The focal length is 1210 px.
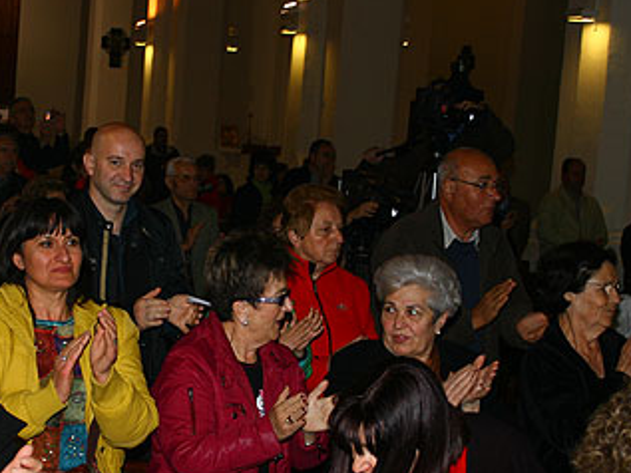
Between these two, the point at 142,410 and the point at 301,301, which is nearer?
the point at 142,410

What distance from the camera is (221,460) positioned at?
3755mm

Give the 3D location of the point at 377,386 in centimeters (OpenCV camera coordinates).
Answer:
(16, 39, 317)

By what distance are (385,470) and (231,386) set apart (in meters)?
1.00

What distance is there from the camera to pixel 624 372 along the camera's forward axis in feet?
15.7

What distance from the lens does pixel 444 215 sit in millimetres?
5974

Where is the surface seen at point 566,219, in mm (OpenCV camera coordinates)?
(2189, -147, 10936)

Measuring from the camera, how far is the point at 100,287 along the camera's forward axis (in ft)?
17.4

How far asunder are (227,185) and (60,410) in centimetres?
1164

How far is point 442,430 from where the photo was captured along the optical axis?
10.4ft

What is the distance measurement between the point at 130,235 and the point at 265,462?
6.03ft

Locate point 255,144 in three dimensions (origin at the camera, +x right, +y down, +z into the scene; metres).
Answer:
(-1.26, -1.94, 25.52)

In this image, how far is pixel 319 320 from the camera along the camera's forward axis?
15.8 ft

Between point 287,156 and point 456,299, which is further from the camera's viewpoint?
point 287,156

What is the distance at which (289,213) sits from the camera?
5.68m

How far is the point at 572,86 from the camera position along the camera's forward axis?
1161 cm

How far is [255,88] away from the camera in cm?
2659

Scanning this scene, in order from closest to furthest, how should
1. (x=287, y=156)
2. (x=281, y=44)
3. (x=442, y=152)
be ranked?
(x=442, y=152) < (x=287, y=156) < (x=281, y=44)

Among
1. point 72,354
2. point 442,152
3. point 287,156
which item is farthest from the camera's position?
point 287,156

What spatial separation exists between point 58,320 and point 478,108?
3.44 meters

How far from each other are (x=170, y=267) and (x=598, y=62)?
6.50m

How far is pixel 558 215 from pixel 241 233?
693 centimetres

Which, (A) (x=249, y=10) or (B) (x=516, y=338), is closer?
(B) (x=516, y=338)
